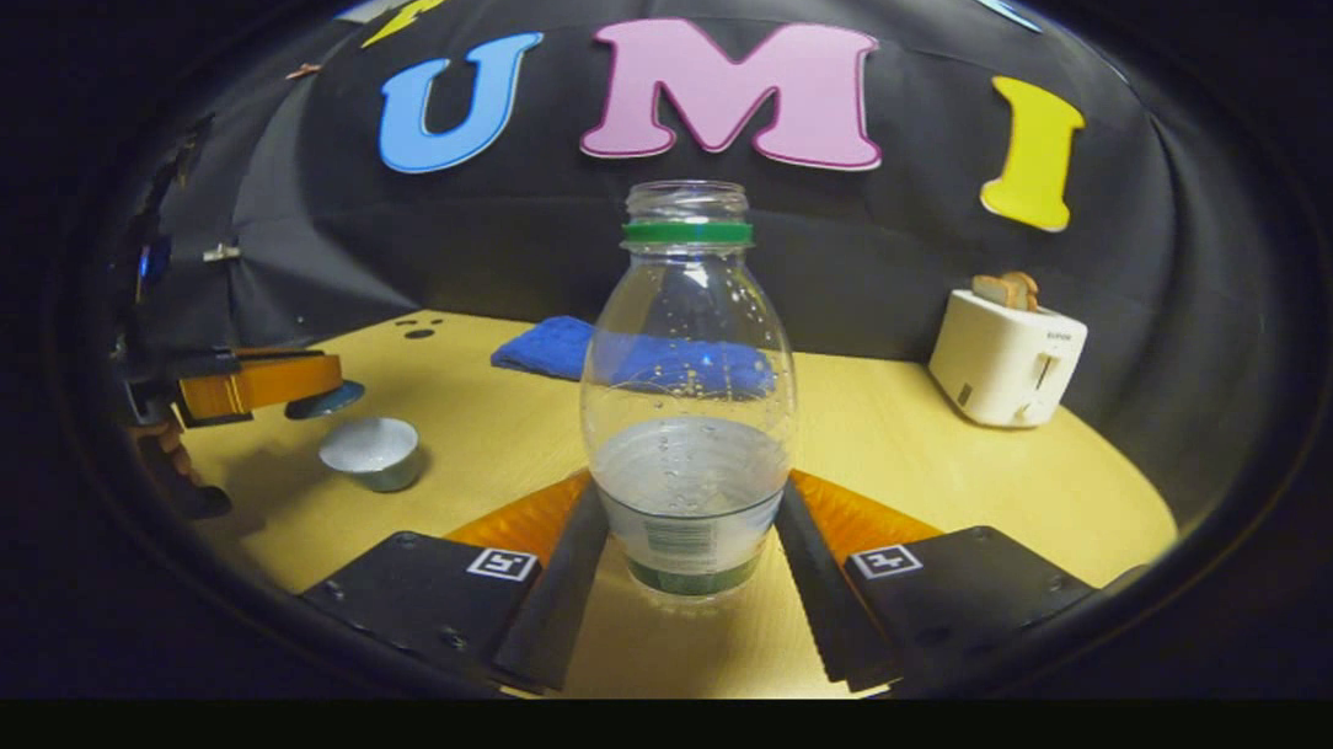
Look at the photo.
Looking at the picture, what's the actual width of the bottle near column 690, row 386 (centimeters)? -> 6.2 centimeters
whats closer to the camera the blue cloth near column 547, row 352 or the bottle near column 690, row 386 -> The bottle
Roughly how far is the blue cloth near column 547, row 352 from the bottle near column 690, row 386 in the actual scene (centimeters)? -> 38.4 centimeters
